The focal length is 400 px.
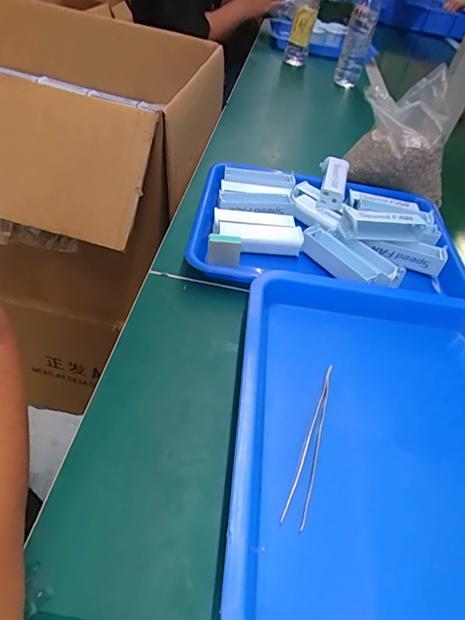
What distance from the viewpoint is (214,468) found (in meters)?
0.302

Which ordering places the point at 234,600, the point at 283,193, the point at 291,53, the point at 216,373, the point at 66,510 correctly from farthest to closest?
the point at 291,53 → the point at 283,193 → the point at 216,373 → the point at 66,510 → the point at 234,600

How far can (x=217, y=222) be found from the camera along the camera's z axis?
483 mm

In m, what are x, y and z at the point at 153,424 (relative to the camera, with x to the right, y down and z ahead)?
(-0.064, 0.092, 0.320)

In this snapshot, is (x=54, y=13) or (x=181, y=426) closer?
(x=181, y=426)

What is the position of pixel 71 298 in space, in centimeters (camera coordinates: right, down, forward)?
(-30.1, -2.2, 74.2)

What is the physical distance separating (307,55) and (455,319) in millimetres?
1104

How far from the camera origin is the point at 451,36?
6.007 ft

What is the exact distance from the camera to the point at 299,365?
0.446m

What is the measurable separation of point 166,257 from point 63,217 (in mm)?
184

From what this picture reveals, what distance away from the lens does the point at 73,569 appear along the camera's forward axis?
24.8 centimetres

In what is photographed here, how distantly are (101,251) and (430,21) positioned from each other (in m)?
2.233

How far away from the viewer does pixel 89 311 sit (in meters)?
0.757

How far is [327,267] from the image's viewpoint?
48.1 centimetres

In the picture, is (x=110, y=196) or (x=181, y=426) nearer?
(x=181, y=426)

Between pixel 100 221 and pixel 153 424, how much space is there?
29.7 centimetres

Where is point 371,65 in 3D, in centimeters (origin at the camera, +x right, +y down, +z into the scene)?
(43.7, -77.0, 125.2)

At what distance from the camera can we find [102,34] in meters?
0.666

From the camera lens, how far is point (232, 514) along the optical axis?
0.250 m

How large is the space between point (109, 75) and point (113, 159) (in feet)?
0.919

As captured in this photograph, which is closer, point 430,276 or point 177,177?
point 430,276

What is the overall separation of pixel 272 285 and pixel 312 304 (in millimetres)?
50

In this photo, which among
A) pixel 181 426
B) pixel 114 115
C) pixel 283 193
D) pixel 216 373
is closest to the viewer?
pixel 181 426
